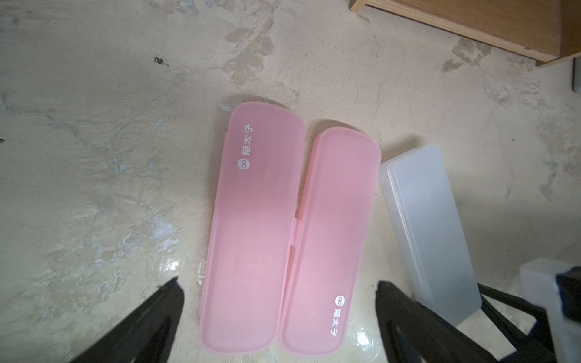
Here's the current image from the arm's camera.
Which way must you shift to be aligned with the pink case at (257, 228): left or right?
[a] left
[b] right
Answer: a
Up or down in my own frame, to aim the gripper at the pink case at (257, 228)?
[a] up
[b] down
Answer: b
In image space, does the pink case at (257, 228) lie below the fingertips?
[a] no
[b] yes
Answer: a
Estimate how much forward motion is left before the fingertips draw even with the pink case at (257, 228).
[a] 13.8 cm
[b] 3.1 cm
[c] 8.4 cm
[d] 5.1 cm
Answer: c
